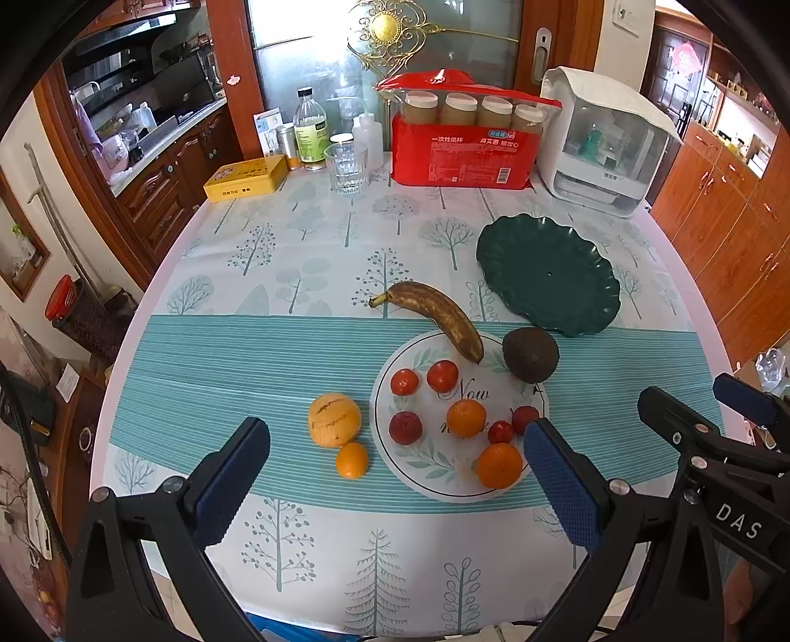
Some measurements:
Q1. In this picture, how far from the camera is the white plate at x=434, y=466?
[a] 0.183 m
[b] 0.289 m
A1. b

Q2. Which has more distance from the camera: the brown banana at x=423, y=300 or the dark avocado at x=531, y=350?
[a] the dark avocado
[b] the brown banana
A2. b

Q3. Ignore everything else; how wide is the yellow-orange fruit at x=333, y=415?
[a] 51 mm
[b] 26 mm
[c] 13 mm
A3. a

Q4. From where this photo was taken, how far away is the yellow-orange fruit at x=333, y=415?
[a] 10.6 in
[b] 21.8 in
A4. a

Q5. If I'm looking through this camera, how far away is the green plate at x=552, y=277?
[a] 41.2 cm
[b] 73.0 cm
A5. a

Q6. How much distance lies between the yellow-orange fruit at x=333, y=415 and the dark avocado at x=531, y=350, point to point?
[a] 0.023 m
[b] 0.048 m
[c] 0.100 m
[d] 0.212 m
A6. d

